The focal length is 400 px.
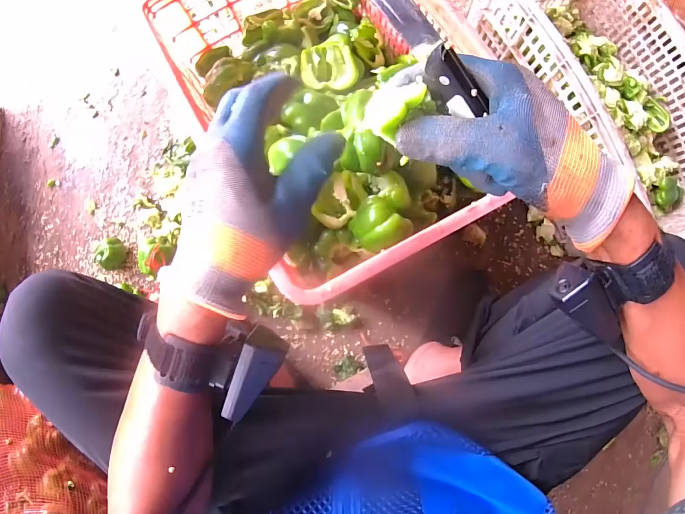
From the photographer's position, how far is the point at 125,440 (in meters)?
0.243

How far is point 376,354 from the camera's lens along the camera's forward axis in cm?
44.5

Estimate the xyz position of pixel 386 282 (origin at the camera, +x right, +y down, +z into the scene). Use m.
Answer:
(0.077, 0.044, 0.690)

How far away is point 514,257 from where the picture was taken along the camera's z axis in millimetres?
687

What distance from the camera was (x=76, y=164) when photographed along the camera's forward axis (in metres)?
0.710

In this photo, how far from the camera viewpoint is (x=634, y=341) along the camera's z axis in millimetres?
250

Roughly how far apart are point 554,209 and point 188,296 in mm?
225

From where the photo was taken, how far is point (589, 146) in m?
0.192

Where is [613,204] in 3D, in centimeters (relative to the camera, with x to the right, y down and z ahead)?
(15.5, -3.6, 19.0)

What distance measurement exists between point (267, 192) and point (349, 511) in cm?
28.1

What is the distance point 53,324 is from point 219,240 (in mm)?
173

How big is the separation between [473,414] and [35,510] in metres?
0.681

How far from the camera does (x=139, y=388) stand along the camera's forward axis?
24.9 cm

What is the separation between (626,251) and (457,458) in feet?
0.810

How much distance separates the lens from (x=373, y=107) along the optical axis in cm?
22.9

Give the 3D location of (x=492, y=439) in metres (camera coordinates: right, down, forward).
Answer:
(0.146, 0.169, 0.334)

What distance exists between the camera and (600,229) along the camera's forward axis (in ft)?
0.664
